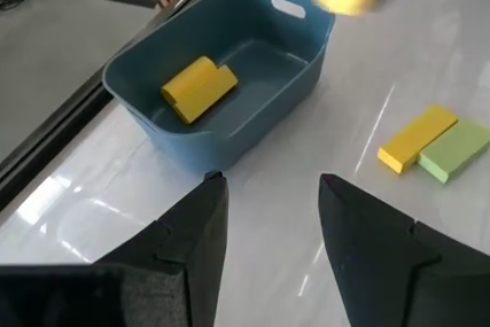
Q1. Under 10cm from my fingertips to the yellow bar at pixel (415, 138)? (Y/N)
A1. N

Q2. Check the distance from my fingertips to the lime-green bar at pixel (457, 148). A rough figure will do.
A2. 27cm

